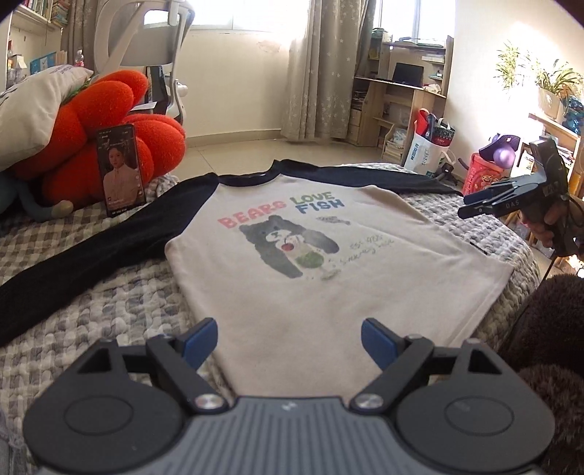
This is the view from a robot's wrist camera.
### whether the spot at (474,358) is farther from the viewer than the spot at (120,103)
Nope.

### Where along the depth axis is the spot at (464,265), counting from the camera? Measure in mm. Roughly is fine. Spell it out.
Three hundred twenty-one millimetres.

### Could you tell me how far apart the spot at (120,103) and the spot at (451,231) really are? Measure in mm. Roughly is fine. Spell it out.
Six hundred forty-five millimetres.

